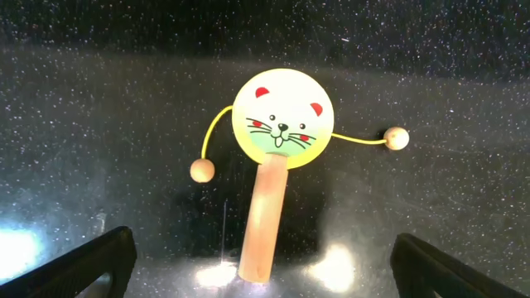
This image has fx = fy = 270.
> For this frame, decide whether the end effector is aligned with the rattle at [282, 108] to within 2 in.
yes
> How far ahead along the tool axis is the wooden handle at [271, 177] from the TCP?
I'd say 3.2 cm.
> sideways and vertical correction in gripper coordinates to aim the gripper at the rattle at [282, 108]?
You'd move 0.8 cm right and 3.1 cm up.
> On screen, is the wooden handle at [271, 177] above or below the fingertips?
The wooden handle at [271, 177] appears above the fingertips in the image.
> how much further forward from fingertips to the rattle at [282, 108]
Around 5.1 cm forward.
